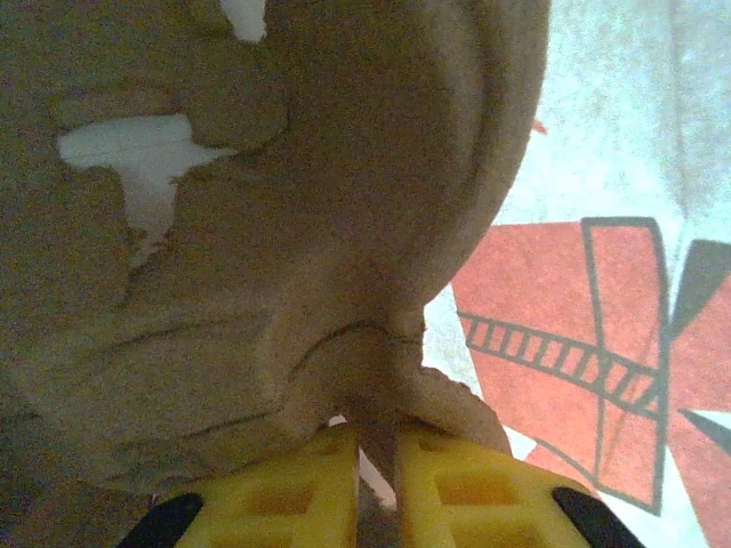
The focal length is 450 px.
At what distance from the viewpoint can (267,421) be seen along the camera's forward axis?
0.068m

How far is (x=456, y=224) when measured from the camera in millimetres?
66

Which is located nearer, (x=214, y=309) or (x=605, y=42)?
(x=214, y=309)

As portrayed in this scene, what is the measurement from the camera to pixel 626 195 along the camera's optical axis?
0.119m

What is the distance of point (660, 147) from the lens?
115 millimetres

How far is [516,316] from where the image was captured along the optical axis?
128mm

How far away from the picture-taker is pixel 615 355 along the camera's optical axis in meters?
0.150

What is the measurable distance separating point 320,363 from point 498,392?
0.277 feet

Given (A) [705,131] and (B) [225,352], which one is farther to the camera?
(A) [705,131]

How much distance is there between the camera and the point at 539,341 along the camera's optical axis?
136mm

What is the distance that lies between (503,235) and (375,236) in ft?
0.173

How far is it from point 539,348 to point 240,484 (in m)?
0.102

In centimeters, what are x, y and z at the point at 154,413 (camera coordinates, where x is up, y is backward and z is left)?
(-2.0, -6.5, 3.1)

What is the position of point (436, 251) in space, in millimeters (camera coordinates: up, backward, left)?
(3, -68, -11)

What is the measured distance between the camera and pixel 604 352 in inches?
5.84

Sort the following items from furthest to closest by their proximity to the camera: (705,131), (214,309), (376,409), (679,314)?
1. (679,314)
2. (705,131)
3. (376,409)
4. (214,309)
